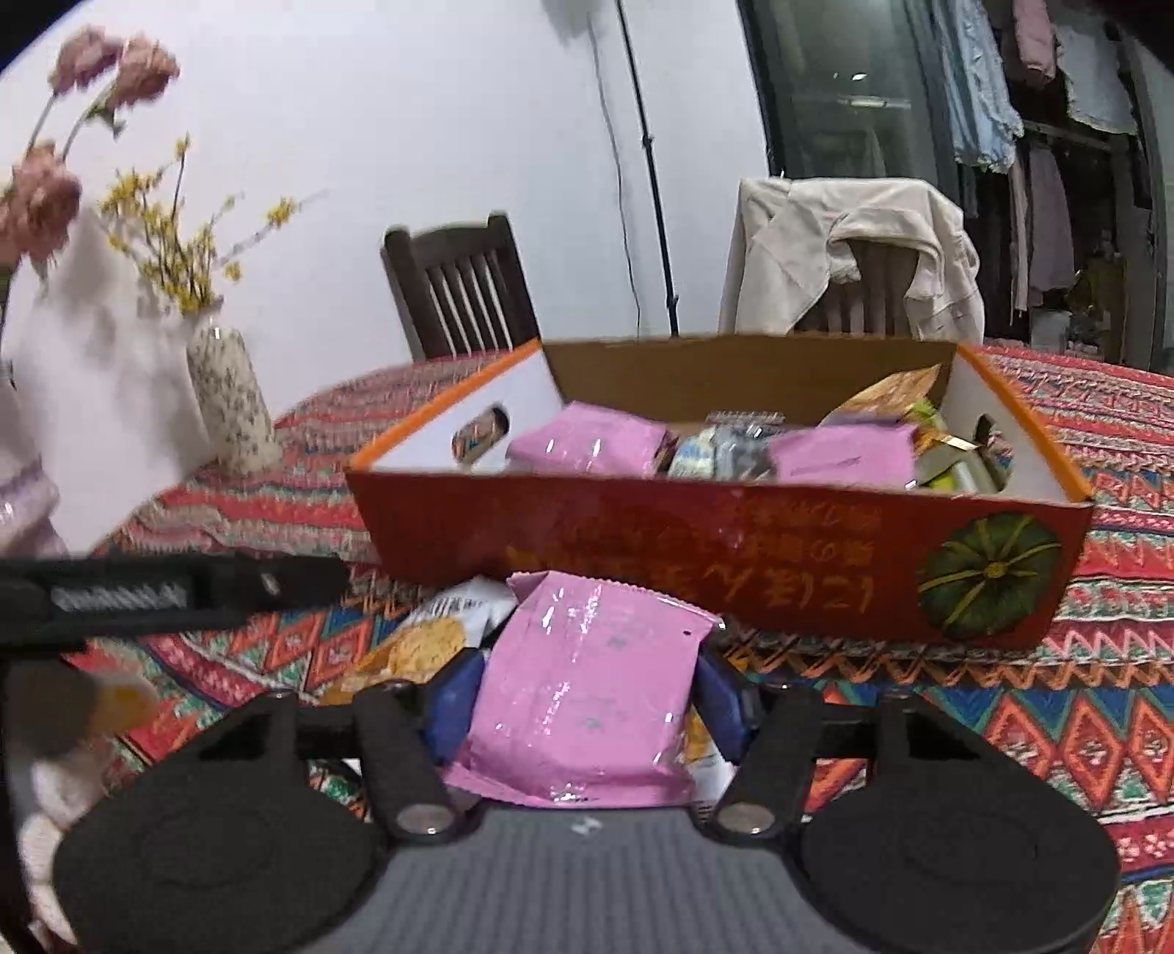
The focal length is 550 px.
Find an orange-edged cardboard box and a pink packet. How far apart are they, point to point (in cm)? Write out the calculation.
Orange-edged cardboard box: at (825, 561), depth ≈ 18.1 cm
Pink packet: at (588, 439), depth ≈ 27.4 cm
Offset in the image plane ≈ 10.1 cm
Depth offset = 27.4 - 18.1 = 9.3 cm
Straight-line distance = √(offset in the image plane² + depth offset²) = √(10.1² + 9.3²) = 13.7 cm
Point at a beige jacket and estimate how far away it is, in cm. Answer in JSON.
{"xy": [792, 230], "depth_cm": 94.7}
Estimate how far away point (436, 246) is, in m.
0.884
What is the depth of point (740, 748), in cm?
8.9
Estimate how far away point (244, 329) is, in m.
0.592
